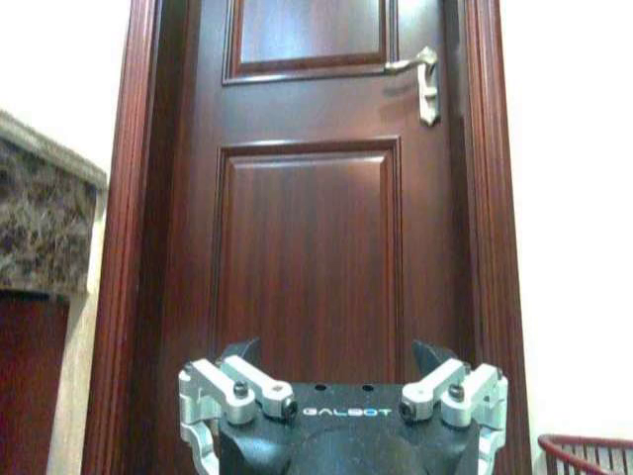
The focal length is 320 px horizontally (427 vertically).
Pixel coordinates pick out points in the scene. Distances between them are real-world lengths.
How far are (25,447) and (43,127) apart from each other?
52.1 centimetres

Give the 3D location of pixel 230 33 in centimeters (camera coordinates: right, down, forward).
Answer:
(-24.6, -41.9, 85.7)

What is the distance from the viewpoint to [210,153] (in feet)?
2.654

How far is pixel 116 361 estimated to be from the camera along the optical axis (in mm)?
640

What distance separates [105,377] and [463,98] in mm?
848

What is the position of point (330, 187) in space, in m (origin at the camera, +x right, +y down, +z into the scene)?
(0.020, -0.095, 0.763)

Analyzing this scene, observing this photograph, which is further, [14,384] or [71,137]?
[71,137]

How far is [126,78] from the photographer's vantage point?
73.3 centimetres

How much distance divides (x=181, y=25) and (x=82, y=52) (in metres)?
0.241

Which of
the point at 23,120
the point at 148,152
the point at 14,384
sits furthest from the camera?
the point at 148,152

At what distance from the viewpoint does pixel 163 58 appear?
77.8 centimetres

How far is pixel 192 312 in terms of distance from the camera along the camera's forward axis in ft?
2.471

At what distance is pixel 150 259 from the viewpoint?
719mm

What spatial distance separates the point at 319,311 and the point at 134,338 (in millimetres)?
396

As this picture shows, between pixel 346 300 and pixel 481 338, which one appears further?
pixel 346 300

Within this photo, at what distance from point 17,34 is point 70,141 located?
307 mm

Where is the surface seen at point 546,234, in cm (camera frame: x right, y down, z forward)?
(42.1, -0.9, 59.8)

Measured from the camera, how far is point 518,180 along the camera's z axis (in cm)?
61.8

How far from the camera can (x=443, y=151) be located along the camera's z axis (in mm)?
742

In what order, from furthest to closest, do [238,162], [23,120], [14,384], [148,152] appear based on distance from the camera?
[238,162] → [148,152] → [14,384] → [23,120]

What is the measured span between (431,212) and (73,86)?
2.889 ft

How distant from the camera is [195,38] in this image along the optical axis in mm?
865
